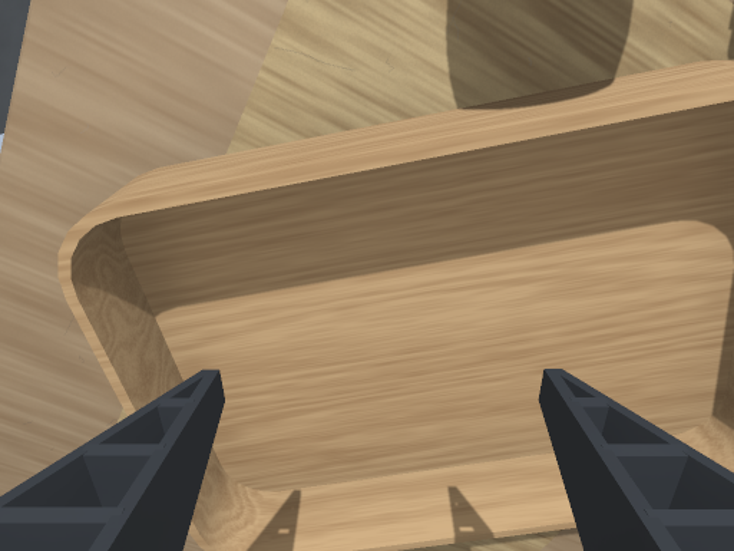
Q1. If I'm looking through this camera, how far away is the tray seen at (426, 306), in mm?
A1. 246

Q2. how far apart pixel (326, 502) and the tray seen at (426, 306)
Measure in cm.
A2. 13.0

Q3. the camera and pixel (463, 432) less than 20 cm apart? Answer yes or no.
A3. No

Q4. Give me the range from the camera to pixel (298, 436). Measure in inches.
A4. 11.1

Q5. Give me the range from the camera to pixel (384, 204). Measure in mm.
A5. 222

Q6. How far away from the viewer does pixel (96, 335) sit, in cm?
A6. 20.1

